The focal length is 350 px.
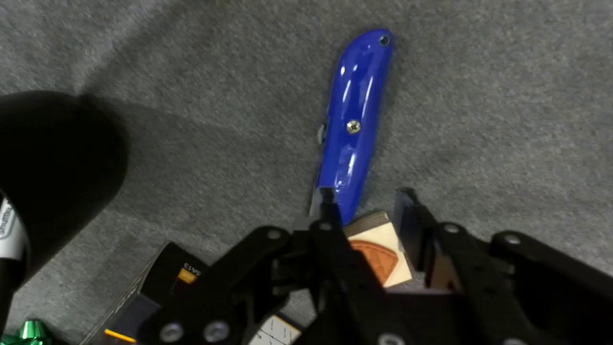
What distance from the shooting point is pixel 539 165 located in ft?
0.813

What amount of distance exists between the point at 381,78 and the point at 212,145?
0.387ft

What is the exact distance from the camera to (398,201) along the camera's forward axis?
0.169 meters

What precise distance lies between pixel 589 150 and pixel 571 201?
39mm

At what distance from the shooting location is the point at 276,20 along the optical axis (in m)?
0.208

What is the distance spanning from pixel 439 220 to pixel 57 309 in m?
0.313

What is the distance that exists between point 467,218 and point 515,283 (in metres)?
0.156

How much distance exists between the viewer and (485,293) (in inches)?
3.40

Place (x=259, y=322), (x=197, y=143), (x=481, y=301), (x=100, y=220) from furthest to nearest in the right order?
(x=100, y=220) > (x=197, y=143) > (x=259, y=322) > (x=481, y=301)

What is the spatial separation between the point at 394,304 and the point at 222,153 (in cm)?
18.2

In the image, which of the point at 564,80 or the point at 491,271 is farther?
the point at 564,80

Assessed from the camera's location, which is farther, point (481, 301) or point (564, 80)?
point (564, 80)

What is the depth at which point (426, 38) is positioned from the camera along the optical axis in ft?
0.702

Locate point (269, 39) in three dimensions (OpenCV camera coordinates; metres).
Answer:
(-0.022, -0.081, 0.212)

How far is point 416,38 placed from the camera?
0.214 m

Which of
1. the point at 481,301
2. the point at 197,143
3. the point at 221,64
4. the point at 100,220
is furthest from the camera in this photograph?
the point at 100,220

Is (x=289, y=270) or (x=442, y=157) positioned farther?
(x=442, y=157)

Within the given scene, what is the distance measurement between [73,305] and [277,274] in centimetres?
25.9

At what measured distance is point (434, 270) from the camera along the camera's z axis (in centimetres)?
12.5

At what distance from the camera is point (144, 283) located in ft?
0.725

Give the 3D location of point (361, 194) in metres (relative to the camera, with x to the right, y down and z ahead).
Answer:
(0.040, 0.014, 0.250)

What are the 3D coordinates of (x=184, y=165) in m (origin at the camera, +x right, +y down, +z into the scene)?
(-0.084, -0.006, 0.244)

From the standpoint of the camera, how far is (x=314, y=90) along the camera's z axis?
0.739ft
